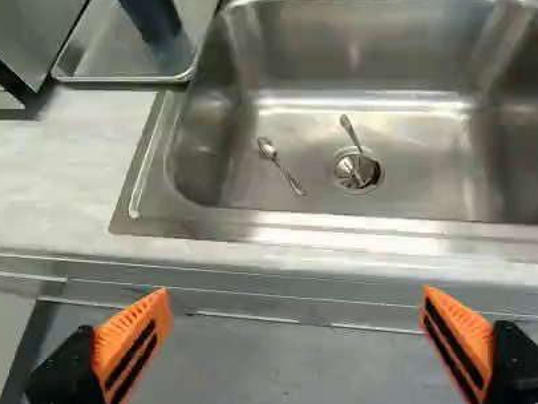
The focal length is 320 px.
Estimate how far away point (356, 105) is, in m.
0.678
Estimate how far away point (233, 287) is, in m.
0.442
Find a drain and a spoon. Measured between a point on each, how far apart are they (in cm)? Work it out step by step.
Drain: at (358, 173), depth ≈ 64.0 cm
Spoon: at (267, 149), depth ≈ 66.1 cm
Gap in the image plane ≈ 19.1 cm
Depth gap = 66.1 - 64.0 = 2.1 cm
Total distance = sqrt(gap in the image plane^2 + depth gap^2) = sqrt(19.1^2 + 2.1^2) = 19.2 cm
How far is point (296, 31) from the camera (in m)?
0.586
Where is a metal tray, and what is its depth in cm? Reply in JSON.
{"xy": [104, 51], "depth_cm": 52.4}
